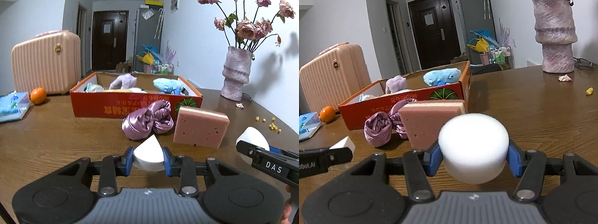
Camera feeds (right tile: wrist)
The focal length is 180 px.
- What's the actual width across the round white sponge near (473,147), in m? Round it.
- 0.05m or so.
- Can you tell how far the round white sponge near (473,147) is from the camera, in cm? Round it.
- Around 12cm.
